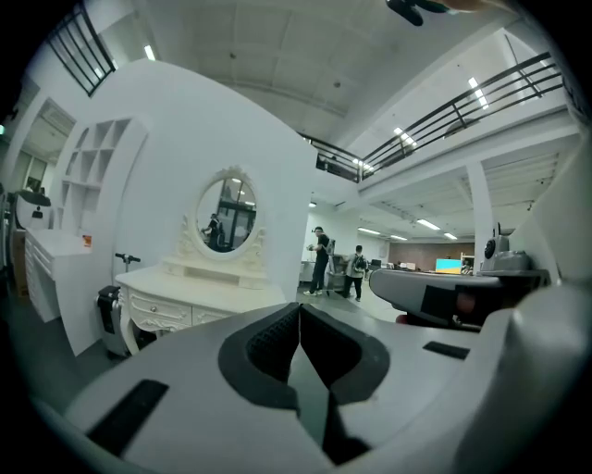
**Question:** How far back from the lens is the table near [199, 292]? Answer in millimeters. No need to be exact. Answer in JSON.
**Answer:** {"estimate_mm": 621}

**Question:** Can you tell if the spot at [188, 260] is more than 400 mm away from the camera? Answer in JSON.
**Answer:** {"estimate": true}

**Question:** Can you estimate how far the table near [199, 292] is from the spot at [188, 194]? Answer in millimeters. No need to be exact. Answer in JSON.
**Answer:** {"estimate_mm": 712}

**Question:** Estimate the distance between the camera and the spot at [302, 187]. Answer in millimeters. No need to be exact. Answer in JSON.
**Answer:** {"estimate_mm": 1167}

**Question:** what's the real distance the spot at [184, 201] to the spot at [355, 158]
Answer in millimeters. No need to be exact. Answer in JSON.
**Answer:** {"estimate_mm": 3862}

